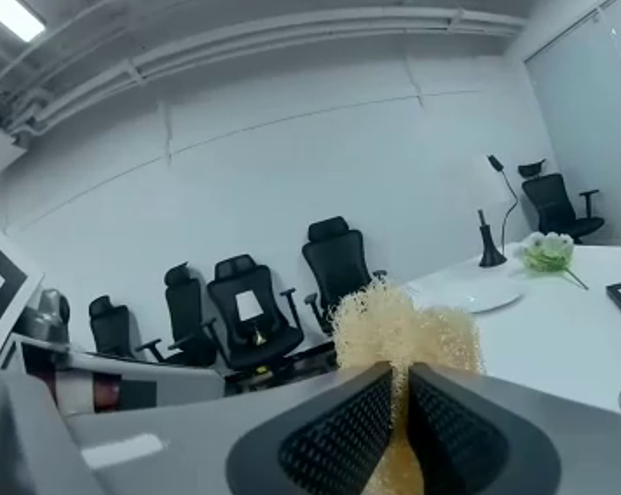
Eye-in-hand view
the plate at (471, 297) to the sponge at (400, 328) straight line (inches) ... 21.4
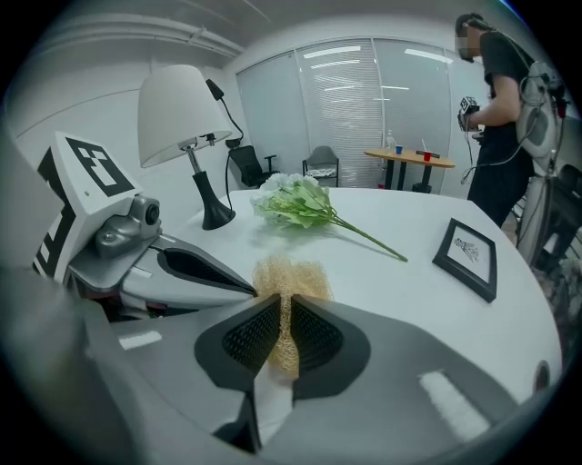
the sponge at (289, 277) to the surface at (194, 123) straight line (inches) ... 10.7
